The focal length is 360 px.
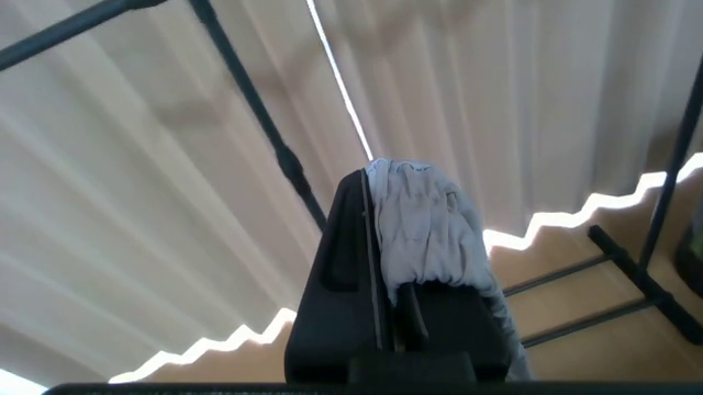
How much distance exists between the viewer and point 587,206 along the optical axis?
118.0 centimetres

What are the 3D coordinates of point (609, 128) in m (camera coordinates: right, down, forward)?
(0.716, -0.193, 0.974)

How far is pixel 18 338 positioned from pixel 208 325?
577 mm

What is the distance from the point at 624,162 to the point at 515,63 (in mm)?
570

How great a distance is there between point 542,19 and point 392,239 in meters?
0.885

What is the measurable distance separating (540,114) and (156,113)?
915 mm

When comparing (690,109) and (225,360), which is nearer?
(690,109)

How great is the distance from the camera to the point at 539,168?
103.6 centimetres

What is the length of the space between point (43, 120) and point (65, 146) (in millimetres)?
65

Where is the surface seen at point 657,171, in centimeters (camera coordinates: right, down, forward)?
(99.0, -8.8, 113.6)

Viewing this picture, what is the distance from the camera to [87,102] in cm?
72.2

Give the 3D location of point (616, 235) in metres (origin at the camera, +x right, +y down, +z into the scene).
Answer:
(0.837, 0.114, 1.106)

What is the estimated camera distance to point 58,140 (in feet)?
2.470

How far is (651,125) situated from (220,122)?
115.9 centimetres

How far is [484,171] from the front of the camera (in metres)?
1.008

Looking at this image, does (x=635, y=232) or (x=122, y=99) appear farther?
(x=635, y=232)

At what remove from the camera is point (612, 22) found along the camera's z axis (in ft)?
2.547

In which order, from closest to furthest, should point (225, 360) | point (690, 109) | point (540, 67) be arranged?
1. point (690, 109)
2. point (540, 67)
3. point (225, 360)

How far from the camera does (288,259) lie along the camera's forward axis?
1.111 meters

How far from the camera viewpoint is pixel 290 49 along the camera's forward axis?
2.352 feet

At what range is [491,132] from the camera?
919mm

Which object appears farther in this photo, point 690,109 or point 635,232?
point 635,232

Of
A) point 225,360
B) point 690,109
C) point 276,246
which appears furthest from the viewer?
point 225,360
